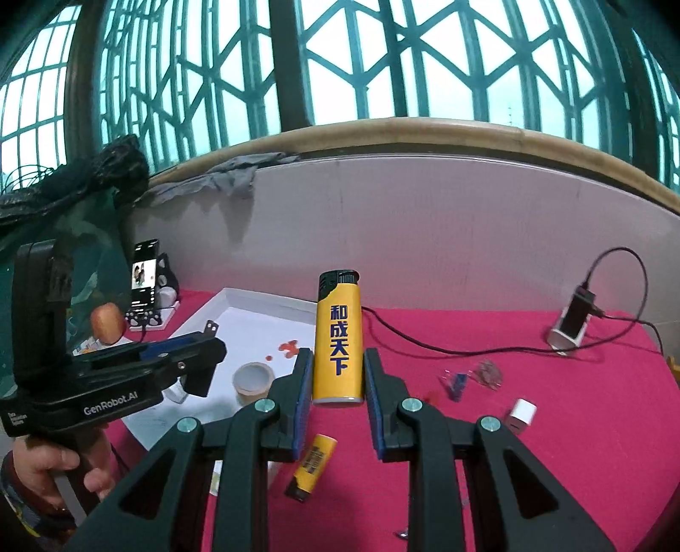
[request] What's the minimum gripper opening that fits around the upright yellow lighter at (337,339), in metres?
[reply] 0.023 metres.
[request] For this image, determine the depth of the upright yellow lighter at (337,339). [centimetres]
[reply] 12.3 centimetres.
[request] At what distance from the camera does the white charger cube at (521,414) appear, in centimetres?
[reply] 20.4 centimetres.
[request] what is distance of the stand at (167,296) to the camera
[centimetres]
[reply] 47.2 centimetres.
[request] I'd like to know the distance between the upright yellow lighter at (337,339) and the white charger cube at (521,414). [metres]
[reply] 0.241 metres.
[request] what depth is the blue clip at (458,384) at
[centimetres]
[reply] 25.9 centimetres.
